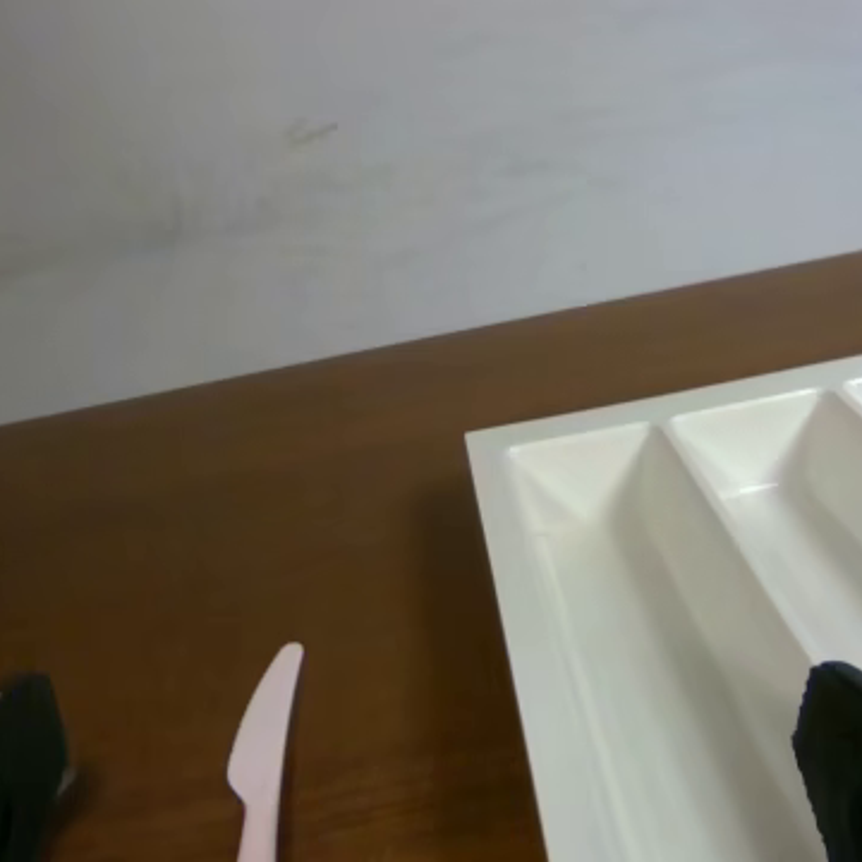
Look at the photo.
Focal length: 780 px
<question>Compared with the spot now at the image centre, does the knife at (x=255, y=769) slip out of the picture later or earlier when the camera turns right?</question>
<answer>earlier</answer>
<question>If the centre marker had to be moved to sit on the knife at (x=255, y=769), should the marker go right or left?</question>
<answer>left</answer>
